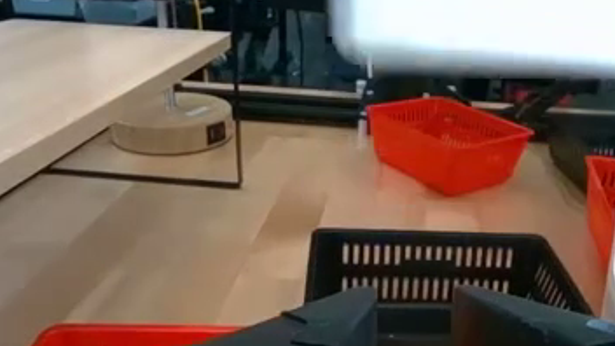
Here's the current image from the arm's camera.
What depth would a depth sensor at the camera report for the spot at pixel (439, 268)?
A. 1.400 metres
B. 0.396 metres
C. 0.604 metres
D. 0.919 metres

B. 0.396 metres

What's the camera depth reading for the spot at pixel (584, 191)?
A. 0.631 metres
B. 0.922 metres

A. 0.631 metres

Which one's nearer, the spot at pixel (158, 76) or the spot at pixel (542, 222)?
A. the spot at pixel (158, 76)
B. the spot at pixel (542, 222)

A. the spot at pixel (158, 76)

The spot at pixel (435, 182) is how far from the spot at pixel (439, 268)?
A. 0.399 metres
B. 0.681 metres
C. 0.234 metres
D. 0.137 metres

C. 0.234 metres

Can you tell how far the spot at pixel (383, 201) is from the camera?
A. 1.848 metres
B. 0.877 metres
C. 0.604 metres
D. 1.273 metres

C. 0.604 metres

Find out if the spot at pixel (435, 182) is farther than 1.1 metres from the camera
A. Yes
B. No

B. No

